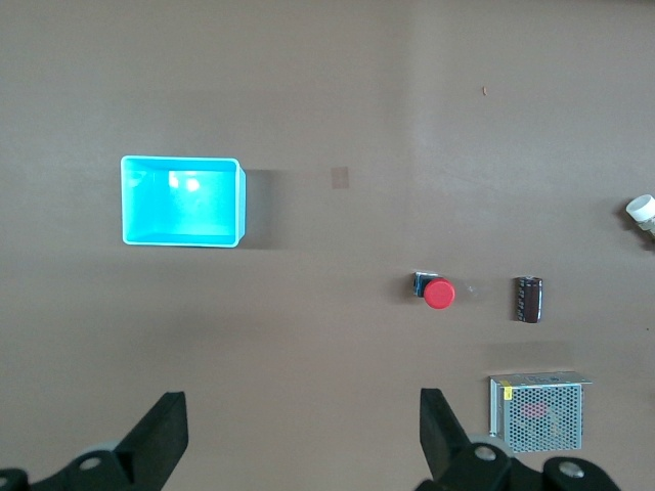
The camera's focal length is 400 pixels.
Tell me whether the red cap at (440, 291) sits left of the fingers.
no
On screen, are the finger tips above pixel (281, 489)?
Yes.
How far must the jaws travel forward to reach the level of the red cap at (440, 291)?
The red cap at (440, 291): 32.7 cm.
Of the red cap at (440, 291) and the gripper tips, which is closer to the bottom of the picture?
The gripper tips are nearer the bottom of the picture than the red cap at (440, 291).
